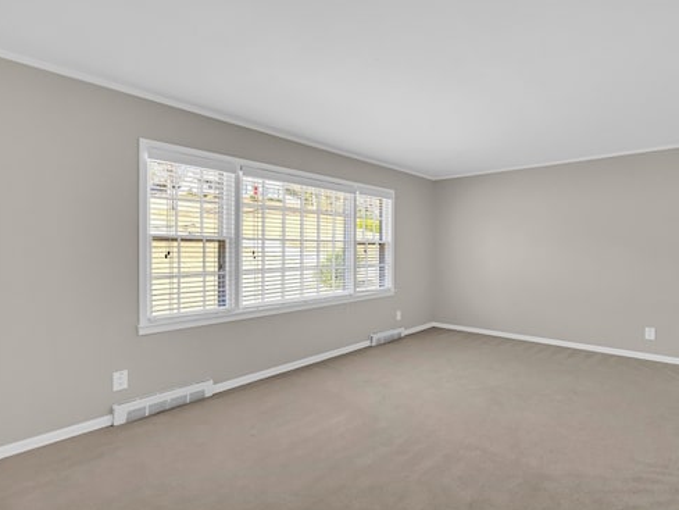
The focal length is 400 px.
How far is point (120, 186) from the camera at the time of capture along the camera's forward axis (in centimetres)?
310

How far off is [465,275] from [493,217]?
3.25ft

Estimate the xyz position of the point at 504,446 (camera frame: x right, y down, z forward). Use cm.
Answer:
(109, 126, 258)

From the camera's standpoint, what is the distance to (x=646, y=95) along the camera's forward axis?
9.40 feet

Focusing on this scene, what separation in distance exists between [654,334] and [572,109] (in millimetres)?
2990

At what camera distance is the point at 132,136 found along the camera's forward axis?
3.16 m

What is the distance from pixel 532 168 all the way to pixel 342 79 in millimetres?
3692

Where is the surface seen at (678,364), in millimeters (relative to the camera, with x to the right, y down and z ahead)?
(3765, 1217, 4188)

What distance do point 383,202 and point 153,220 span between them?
315cm

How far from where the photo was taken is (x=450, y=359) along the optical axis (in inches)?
182

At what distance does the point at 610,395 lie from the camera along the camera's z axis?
11.2 ft

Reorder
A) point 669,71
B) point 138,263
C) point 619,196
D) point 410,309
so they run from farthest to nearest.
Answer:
point 410,309
point 619,196
point 138,263
point 669,71

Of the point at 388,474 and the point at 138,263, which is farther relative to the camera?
the point at 138,263

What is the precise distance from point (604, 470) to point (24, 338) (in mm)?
3666

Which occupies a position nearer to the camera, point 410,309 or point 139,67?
point 139,67

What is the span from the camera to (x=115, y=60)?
2648 millimetres

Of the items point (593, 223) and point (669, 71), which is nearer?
point (669, 71)

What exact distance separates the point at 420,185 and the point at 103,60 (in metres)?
4.50

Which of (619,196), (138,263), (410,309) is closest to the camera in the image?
(138,263)

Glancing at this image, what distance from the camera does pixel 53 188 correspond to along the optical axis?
2.81 metres

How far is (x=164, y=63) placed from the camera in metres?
2.66

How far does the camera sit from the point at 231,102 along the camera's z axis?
3.32 meters

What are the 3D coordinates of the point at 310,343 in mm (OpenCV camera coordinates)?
(-307, 987, 4515)
